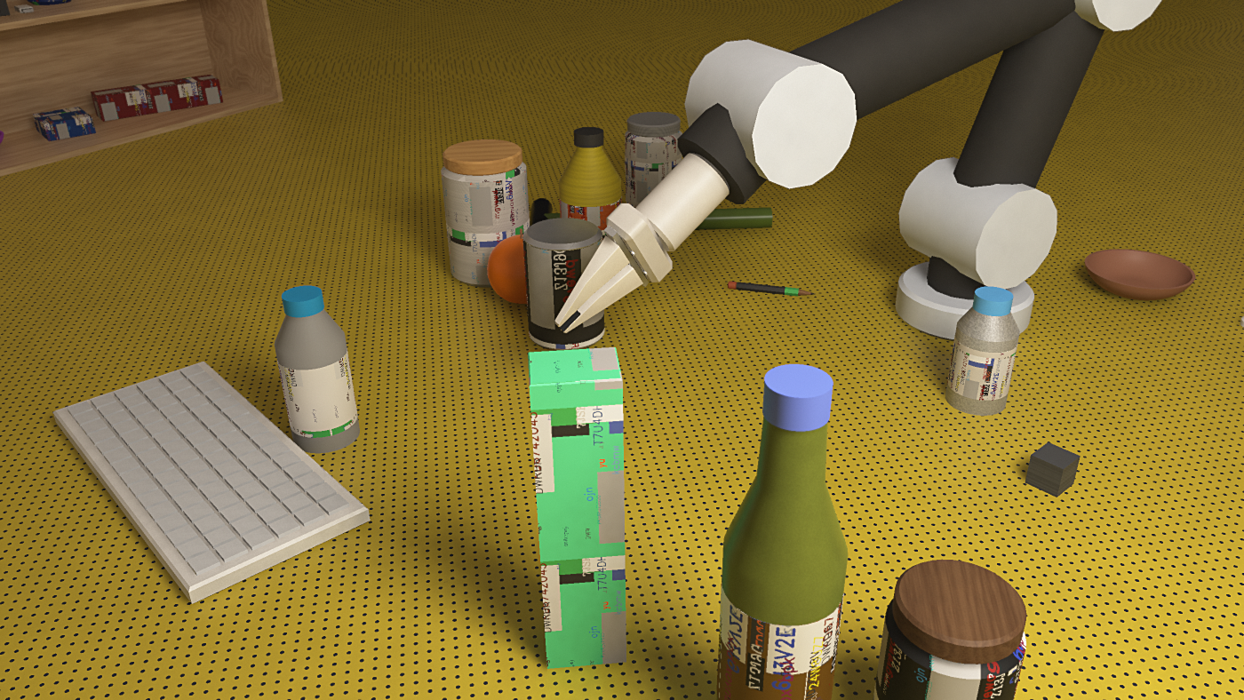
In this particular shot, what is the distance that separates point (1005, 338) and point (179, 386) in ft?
2.291

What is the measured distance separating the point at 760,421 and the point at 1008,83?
1.261 feet

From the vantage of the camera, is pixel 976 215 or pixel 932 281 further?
pixel 932 281

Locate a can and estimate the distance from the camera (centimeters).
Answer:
(555, 279), 92.6 centimeters

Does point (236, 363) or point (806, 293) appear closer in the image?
point (236, 363)

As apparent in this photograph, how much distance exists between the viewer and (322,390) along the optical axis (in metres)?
0.793

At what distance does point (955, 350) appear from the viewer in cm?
85.2

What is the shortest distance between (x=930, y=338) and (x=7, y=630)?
2.586ft

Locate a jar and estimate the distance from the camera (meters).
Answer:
[482, 203], 1.046 meters

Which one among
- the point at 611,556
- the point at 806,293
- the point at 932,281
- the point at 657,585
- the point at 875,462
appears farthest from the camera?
the point at 806,293

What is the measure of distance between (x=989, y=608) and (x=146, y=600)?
0.522 meters

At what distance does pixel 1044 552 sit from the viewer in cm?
69.8

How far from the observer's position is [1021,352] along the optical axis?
954mm

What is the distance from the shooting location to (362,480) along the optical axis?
30.88 inches

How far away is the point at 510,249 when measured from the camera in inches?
40.31

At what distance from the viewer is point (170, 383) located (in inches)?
35.01

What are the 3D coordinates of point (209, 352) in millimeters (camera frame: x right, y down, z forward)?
(-396, 2, 974)

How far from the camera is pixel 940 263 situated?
978 mm

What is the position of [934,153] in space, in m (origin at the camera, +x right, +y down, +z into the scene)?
(0.461, -0.291, 1.499)
